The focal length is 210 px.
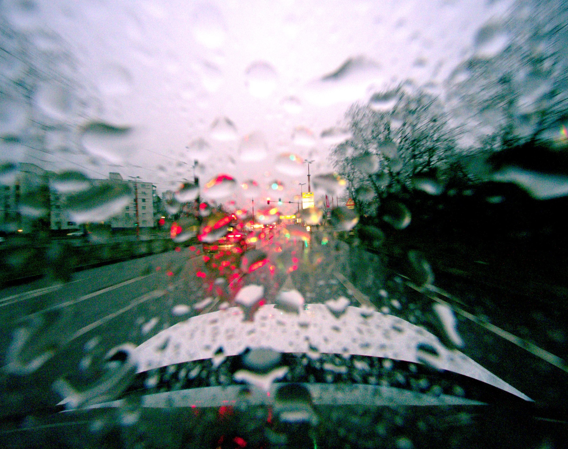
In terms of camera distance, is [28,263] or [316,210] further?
[316,210]

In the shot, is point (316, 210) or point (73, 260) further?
point (316, 210)

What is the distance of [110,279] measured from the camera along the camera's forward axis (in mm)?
6230

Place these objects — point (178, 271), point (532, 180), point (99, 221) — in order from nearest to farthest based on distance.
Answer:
point (178, 271) < point (532, 180) < point (99, 221)

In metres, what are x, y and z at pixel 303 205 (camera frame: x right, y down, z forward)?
(2.76, -3.23, 38.06)

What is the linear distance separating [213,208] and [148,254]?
5450 millimetres

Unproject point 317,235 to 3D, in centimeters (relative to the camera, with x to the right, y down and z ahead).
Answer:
(509, 198, 3609)

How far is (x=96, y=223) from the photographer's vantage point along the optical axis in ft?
246

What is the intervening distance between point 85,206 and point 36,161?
91.0 metres

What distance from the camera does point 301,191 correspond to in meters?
38.1

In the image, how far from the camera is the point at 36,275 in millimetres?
6442

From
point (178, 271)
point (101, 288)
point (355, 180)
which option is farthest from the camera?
point (355, 180)

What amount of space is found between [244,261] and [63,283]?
17.2 feet

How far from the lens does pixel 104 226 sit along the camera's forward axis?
76095mm

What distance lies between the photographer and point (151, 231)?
71701 millimetres

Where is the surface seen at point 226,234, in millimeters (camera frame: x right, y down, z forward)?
(-2555, 437, 8786)

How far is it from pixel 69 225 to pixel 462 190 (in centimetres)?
10256

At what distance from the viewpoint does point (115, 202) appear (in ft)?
245

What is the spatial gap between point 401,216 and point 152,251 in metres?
21.3

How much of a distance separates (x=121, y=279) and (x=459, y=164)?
2102cm

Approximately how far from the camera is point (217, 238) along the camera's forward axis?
8.77 metres

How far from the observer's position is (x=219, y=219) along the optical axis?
8.74 metres

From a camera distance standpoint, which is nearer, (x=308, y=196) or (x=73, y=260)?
(x=73, y=260)
